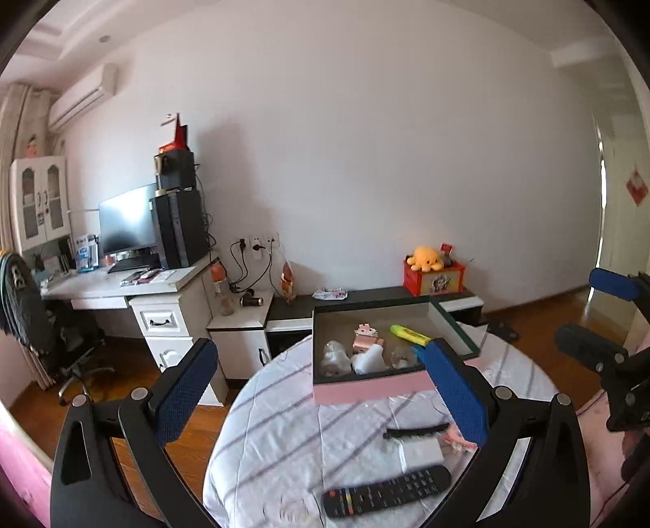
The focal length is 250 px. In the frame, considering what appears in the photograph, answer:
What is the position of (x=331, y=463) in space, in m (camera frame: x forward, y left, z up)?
(0.246, -0.016, -0.248)

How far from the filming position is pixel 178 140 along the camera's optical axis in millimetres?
999

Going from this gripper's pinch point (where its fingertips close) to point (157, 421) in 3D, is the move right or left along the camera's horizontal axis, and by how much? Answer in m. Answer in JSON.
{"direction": "left", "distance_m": 0.051}

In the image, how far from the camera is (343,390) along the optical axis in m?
0.34

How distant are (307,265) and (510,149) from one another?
66.30 inches

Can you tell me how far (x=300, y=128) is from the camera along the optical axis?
123.4cm

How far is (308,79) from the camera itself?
114.4cm

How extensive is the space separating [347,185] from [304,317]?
29.46 inches

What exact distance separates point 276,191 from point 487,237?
1.43 m

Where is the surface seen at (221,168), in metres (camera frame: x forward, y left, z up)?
(1.280, 0.560, 0.566)

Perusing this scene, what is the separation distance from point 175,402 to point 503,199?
1951mm

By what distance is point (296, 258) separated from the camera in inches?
57.17

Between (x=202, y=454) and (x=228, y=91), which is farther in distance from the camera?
(x=228, y=91)

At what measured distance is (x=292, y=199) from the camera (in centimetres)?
135.2

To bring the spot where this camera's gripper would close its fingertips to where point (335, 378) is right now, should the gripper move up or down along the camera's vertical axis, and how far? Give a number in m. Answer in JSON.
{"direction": "down", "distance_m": 0.127}

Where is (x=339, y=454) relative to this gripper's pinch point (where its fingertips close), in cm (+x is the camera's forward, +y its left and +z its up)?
(12.8, -2.7, -20.8)

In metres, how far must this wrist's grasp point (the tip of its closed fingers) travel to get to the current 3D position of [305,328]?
1.06

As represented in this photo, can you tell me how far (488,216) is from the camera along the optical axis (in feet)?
4.62

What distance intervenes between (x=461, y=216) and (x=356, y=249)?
2.422ft

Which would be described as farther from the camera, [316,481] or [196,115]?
[196,115]

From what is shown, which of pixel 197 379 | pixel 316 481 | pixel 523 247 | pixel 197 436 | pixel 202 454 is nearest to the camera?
pixel 197 379

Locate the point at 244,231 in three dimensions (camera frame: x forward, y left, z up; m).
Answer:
(1.393, 0.428, 0.209)

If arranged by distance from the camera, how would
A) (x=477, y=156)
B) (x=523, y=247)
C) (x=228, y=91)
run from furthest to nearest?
(x=523, y=247) > (x=477, y=156) > (x=228, y=91)

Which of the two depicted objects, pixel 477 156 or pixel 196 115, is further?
pixel 477 156

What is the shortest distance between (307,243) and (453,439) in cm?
127.2

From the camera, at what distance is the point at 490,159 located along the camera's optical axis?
1288mm

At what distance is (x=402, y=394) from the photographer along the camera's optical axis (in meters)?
0.35
